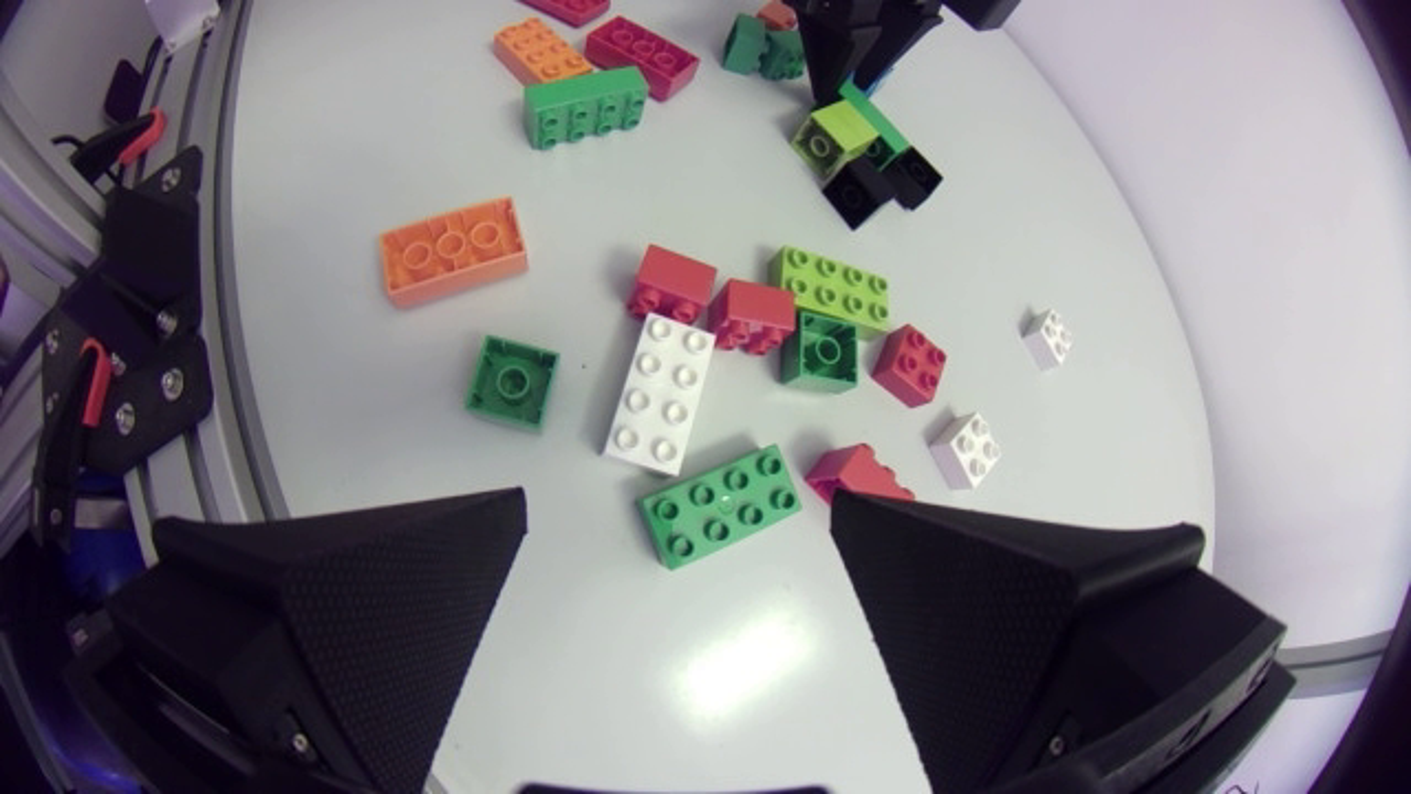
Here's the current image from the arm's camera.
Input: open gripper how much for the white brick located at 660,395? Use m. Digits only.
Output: 0.032
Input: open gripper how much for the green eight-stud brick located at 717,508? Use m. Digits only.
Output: 0.031
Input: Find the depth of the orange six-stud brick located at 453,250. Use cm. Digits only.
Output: 20.3
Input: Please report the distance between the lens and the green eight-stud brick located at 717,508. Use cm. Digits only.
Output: 19.9
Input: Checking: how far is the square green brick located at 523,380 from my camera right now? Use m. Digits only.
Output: 0.197
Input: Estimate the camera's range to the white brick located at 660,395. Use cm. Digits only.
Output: 20.4
